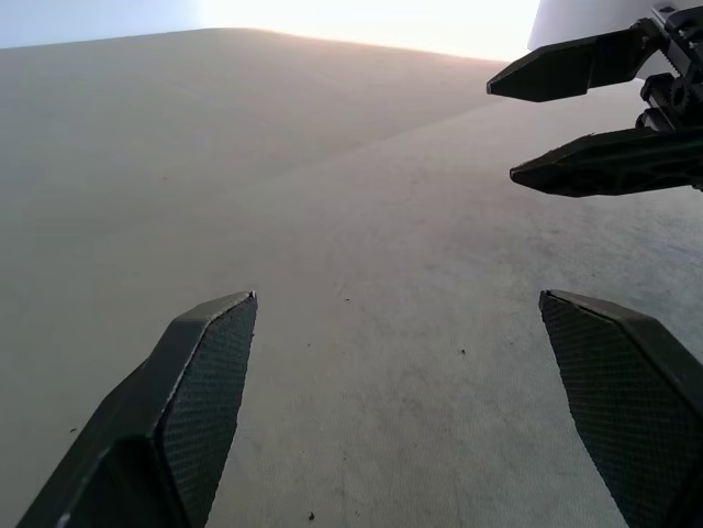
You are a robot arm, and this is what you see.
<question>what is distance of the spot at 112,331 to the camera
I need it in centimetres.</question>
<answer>It's roughly 16.7 cm from the lens.</answer>
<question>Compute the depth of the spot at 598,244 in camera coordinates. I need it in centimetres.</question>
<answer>Close to 24.8 cm.</answer>
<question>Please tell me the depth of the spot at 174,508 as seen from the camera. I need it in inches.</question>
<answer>2.4 in.</answer>
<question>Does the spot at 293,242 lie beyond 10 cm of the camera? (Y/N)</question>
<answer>Y</answer>
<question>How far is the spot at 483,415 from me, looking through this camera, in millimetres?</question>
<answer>Estimated at 156 mm.</answer>
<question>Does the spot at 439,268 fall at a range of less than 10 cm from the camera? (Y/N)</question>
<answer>N</answer>
